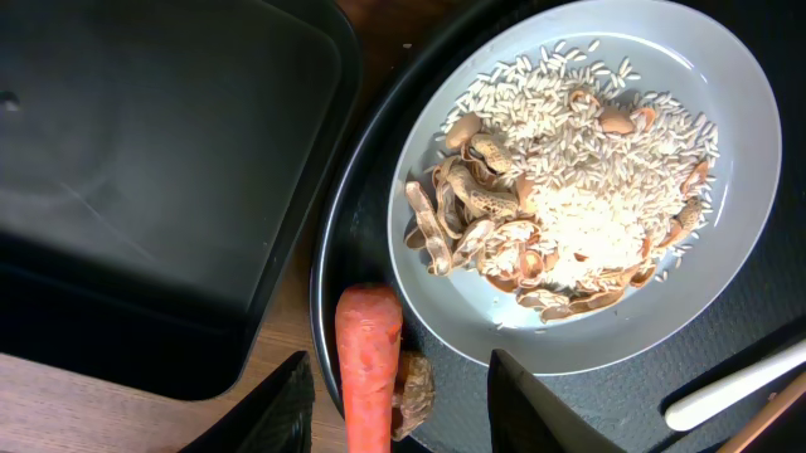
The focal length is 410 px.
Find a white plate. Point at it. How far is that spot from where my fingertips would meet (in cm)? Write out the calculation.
Where the fingertips would meet: pixel (399, 371), depth ≈ 9.5 cm
White plate: pixel (693, 61), depth ≈ 18.1 cm
Ahead = object depth - fingertip depth = 18.1 - 9.5 = 8.6 cm
Right of the fingertips ≈ 13.0 cm
Down from the fingertips ≈ -10.8 cm
Distance = sqrt(ahead^2 + right^2 + down^2) = sqrt(8.6^2 + 13.0^2 + (-10.8)^2) = 19.0 cm
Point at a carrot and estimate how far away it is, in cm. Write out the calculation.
Position in the image: (368, 308)
Edges: (340, 369), (396, 369)
Apparent size = 396 - 340 = 56 px
Physical size ≈ 2.7 cm
Depth = focal length * physical size / apparent size = 410 * 2.7 / 56 = 19.8 cm
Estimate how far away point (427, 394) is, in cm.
21.8
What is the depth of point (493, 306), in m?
0.226
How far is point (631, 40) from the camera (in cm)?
17.9
